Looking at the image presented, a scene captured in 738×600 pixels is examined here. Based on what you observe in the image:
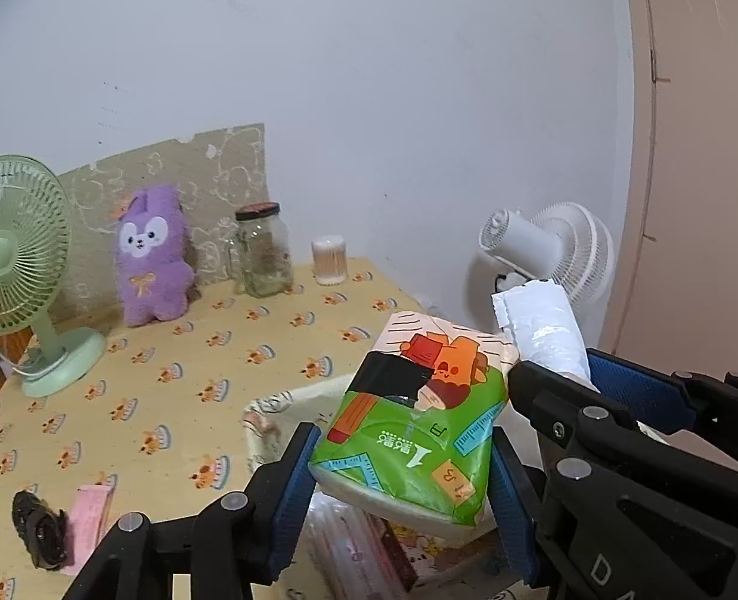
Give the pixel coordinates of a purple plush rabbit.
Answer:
(149, 266)

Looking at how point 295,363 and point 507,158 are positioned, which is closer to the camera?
point 295,363

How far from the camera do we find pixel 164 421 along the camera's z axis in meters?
0.320

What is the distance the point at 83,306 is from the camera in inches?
21.83

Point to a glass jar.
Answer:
(263, 251)

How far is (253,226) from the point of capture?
53.5 cm

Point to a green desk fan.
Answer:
(6, 272)

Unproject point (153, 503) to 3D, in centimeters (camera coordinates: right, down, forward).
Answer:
(-18.2, 15.9, 22.9)

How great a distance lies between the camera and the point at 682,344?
2.641 ft

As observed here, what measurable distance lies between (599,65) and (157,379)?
1254 mm

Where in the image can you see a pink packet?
[87,519]

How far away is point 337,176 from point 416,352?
601 millimetres

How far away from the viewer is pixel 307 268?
681 mm

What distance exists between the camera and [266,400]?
19.4cm

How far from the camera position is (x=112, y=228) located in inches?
21.20

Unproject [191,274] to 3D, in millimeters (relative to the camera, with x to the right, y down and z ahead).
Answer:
(-289, -47, 547)

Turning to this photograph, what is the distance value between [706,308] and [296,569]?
3.773 ft

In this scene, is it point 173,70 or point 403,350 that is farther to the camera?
point 173,70

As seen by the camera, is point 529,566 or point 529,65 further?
point 529,65

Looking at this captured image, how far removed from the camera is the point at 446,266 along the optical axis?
83.4 cm

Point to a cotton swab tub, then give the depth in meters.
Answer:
(329, 260), 0.591 meters

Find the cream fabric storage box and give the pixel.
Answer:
[275,415]

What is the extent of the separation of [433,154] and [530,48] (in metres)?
0.406
